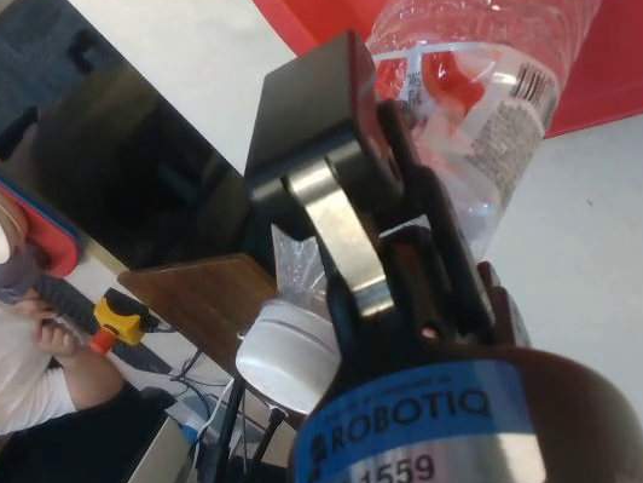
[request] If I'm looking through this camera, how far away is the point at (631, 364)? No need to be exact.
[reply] 23 in
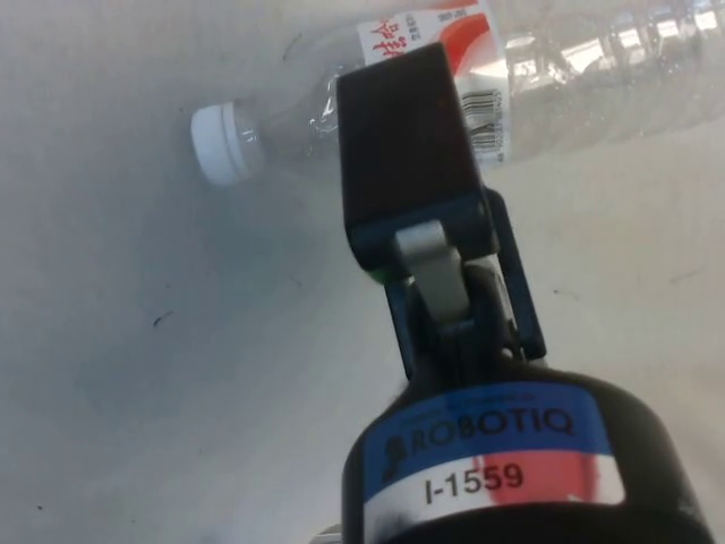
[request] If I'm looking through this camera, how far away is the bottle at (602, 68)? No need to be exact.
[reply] 10 in
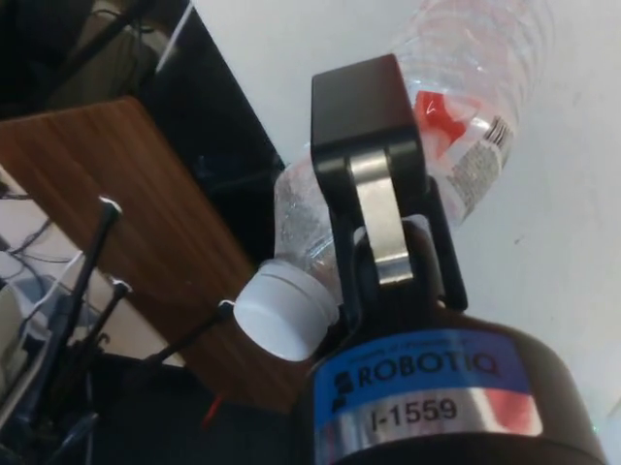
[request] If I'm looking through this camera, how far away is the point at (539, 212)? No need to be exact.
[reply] 22 in
